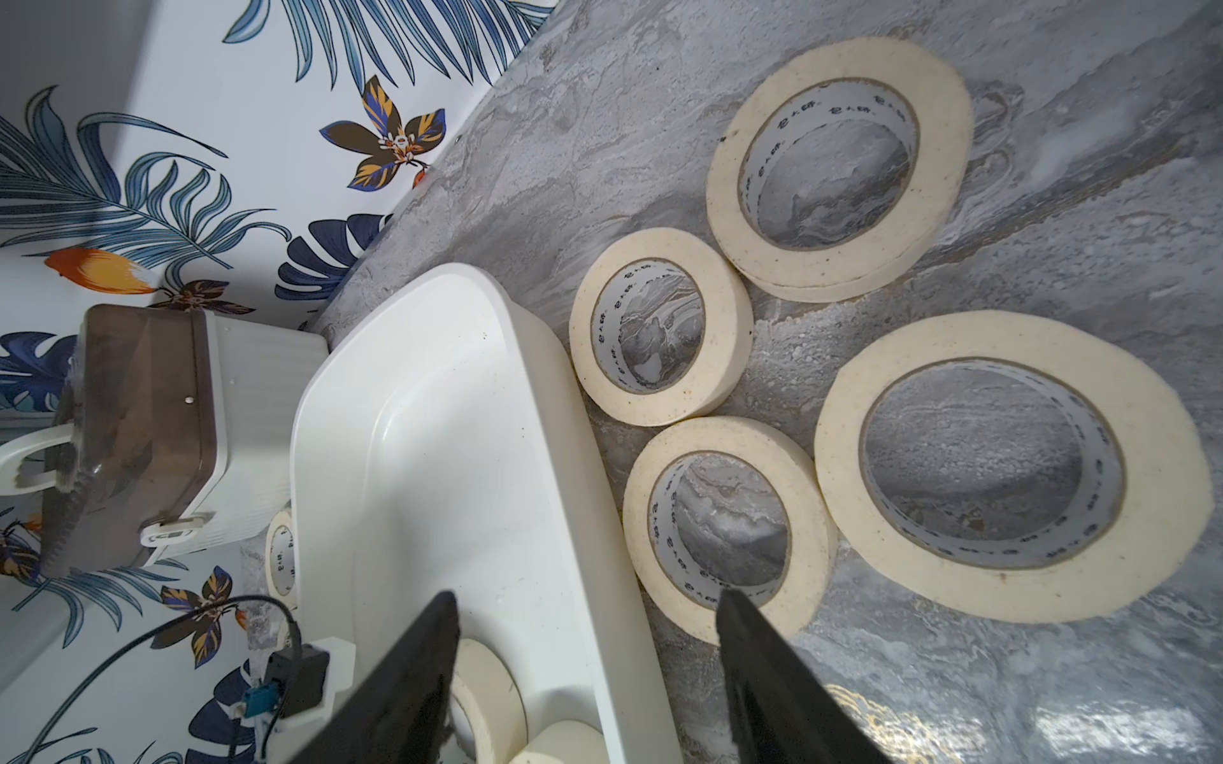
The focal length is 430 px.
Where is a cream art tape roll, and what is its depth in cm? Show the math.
Location: (876, 81)
Edge pixels: (739, 109), (940, 226)
Size in the image = √((940 - 739)² + (226 - 109)²) = 233 px
Physical size ≈ 11.7 cm
Distance from the camera = focal length · physical size / size in the image = 430 · 11.7 / 233 = 21.6 cm
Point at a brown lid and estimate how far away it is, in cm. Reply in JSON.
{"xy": [137, 459], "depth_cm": 40.8}
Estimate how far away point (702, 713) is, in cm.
26.7
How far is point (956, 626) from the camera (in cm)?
20.2
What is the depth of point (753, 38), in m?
0.276
